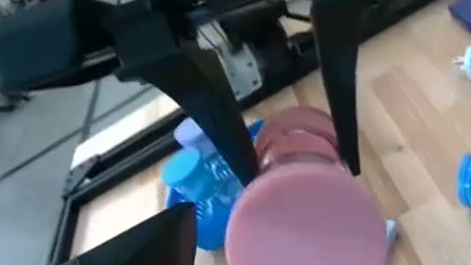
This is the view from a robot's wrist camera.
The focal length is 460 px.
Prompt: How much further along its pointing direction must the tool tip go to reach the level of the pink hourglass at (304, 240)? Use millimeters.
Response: 6 millimeters

